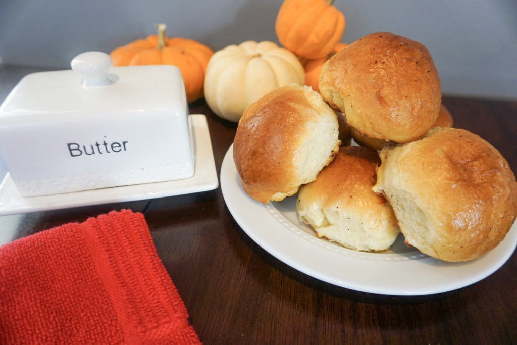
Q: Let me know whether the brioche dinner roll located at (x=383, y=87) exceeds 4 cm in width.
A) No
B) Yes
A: B)
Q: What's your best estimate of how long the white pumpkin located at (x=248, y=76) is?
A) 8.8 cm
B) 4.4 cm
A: A)
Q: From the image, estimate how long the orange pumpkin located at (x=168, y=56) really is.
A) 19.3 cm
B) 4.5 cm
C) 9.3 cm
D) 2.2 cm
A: C)
